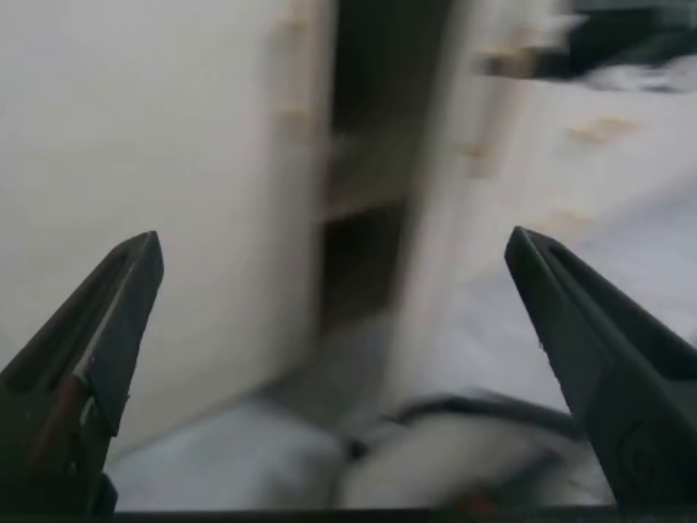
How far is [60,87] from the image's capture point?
310 mm

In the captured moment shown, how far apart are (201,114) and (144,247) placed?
303mm

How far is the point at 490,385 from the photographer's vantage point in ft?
3.198

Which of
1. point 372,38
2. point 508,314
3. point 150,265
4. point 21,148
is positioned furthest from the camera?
point 508,314

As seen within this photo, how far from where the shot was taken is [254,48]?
0.379m

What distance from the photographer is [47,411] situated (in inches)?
2.79

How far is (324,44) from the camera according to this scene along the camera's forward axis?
1.359 feet

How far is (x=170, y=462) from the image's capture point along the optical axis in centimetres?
74.6

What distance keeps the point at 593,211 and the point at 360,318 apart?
0.535 m

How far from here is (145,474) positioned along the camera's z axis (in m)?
0.726

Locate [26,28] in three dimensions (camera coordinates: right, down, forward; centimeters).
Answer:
(-20.7, -15.0, 28.1)

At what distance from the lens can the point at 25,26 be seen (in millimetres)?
280

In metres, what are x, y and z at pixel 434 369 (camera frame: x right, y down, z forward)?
(0.172, 0.222, 0.979)

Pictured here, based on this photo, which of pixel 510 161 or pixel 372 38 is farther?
pixel 510 161

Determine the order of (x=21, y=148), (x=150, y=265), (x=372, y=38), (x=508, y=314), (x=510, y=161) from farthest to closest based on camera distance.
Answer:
1. (x=508, y=314)
2. (x=510, y=161)
3. (x=372, y=38)
4. (x=21, y=148)
5. (x=150, y=265)

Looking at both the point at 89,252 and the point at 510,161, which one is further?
the point at 510,161

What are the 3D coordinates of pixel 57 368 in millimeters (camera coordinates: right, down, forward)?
(-53, 20, 80)

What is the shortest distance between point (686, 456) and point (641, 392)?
12 mm

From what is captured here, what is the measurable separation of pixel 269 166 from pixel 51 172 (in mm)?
192

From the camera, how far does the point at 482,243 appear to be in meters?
0.806

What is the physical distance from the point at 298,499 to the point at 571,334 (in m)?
0.751
